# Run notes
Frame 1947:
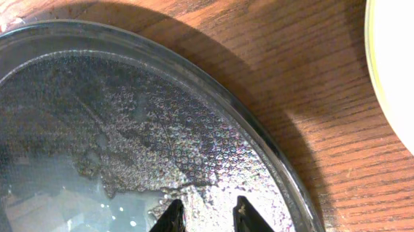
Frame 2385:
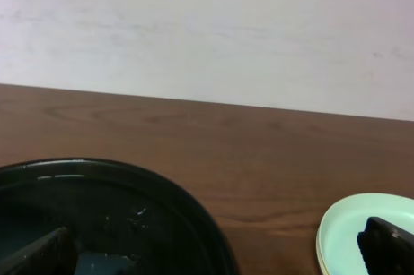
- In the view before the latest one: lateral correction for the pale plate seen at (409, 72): right 0.089 metres
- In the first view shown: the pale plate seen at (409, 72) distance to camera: 0.101 metres
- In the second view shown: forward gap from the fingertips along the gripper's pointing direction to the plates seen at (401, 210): 0.194 metres
